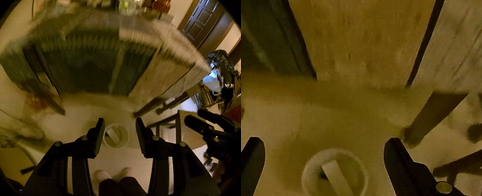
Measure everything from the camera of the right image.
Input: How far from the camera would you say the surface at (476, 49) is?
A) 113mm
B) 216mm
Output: B
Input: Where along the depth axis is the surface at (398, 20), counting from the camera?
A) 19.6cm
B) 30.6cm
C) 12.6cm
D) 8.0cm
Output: A
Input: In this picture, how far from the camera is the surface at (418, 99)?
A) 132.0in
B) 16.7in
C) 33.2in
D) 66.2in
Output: C
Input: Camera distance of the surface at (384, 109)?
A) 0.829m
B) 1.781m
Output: A
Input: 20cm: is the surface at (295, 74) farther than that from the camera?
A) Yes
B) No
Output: A
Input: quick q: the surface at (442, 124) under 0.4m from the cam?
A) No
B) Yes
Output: A
